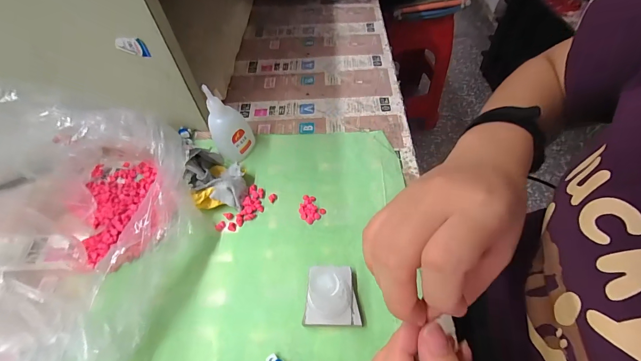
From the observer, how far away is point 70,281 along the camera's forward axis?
26.7 cm

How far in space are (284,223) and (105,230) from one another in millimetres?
177

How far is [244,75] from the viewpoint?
46.5cm

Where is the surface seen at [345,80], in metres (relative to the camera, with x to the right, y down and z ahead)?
(0.037, -0.145, 0.440)

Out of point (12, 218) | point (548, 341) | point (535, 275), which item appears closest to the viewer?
point (548, 341)

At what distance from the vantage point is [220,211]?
326 mm

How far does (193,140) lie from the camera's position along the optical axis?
15.29 inches

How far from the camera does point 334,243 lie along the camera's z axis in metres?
0.298

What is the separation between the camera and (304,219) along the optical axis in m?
0.316

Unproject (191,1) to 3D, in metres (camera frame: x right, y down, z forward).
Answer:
(-0.240, -0.335, 0.583)

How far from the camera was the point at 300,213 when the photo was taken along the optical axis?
320 millimetres

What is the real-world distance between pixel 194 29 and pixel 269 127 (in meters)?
0.285

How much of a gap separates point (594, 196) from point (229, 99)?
40.2 centimetres

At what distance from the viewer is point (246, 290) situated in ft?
0.918

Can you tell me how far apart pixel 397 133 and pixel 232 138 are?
0.648 ft

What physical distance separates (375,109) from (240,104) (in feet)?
0.603

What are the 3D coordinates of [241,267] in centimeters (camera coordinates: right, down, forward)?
(-7.6, 8.3, 29.2)

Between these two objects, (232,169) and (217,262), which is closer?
(217,262)

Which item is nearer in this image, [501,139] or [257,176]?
[501,139]

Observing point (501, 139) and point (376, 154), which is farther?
point (376, 154)

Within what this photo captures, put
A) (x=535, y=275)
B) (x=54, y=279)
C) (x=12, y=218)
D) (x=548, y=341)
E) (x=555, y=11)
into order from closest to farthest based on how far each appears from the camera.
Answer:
(x=548, y=341) < (x=535, y=275) < (x=54, y=279) < (x=12, y=218) < (x=555, y=11)

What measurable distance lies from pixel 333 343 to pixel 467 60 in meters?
1.443

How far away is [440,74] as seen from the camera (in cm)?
106.3
